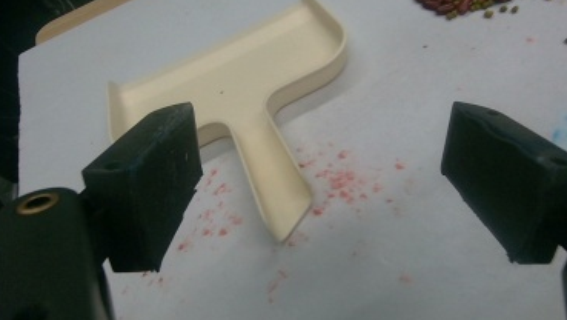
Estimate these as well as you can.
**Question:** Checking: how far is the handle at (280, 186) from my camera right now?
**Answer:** 19.0 cm

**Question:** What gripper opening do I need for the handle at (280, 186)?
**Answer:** 2.8 cm

